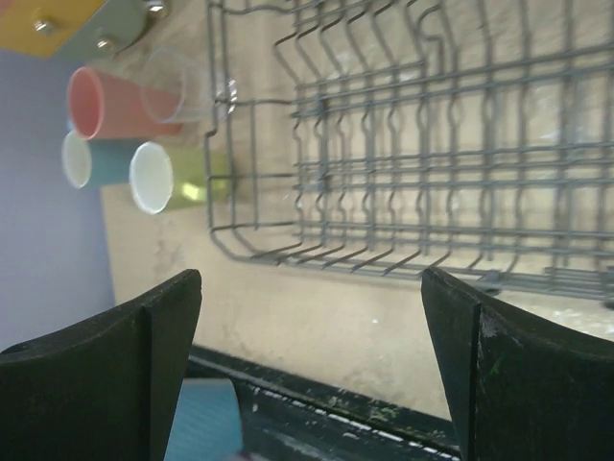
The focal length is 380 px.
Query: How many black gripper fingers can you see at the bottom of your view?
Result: There are two black gripper fingers.
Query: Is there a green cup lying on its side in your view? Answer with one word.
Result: Yes
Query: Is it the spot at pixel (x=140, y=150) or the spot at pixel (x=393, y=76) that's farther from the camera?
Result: the spot at pixel (x=140, y=150)
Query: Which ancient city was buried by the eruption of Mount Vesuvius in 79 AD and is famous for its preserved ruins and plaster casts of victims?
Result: Pompeii
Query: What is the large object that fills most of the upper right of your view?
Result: It is a grey wire rack.
